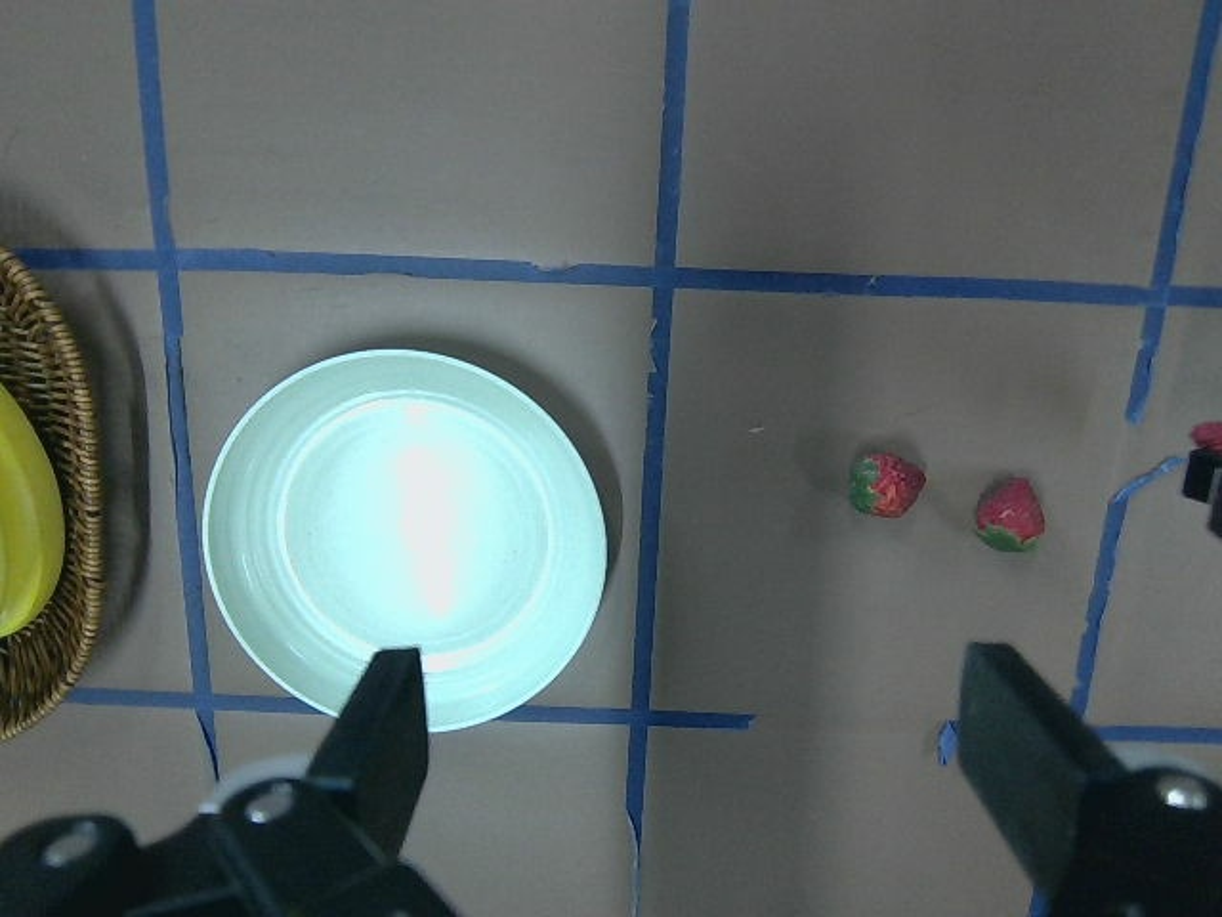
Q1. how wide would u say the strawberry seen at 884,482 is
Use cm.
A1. 3.5

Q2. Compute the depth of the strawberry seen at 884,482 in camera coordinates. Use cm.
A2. 42.6

